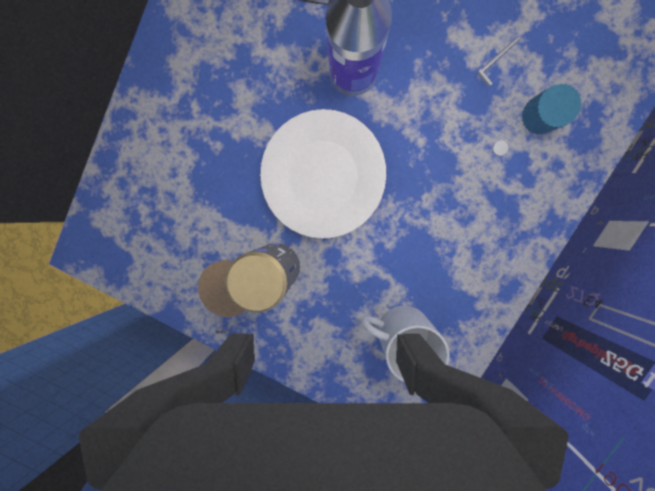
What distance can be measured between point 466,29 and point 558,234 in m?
0.323

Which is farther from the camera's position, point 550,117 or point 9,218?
point 9,218

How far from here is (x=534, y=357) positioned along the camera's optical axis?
20.16 inches

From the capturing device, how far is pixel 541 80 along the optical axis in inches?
14.60

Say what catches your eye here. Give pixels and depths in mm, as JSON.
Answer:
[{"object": "bottle", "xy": [356, 42], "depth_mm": 275}, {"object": "cap", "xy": [552, 108], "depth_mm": 345}, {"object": "plate", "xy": [322, 173], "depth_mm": 396}, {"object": "coin", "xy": [499, 147], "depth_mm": 381}, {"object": "hex key", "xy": [494, 60], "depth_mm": 366}, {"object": "mug", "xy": [399, 323], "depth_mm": 359}]

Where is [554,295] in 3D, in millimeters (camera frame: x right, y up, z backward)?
(461, -101, -538)

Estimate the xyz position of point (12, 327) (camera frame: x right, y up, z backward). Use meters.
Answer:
(-1.776, -0.465, -1.492)

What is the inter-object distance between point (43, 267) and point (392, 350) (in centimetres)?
194.4

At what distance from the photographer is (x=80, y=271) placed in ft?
1.437

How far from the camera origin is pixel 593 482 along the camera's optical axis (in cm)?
35.0

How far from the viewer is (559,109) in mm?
345

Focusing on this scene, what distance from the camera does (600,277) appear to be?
1.540ft

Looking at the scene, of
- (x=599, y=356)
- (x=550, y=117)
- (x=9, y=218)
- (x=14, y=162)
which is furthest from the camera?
(x=9, y=218)

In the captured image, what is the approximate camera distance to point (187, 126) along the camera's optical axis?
403mm

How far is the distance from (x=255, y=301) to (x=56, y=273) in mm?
1794

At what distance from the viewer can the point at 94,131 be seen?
575 mm

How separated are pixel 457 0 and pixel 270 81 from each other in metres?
0.282
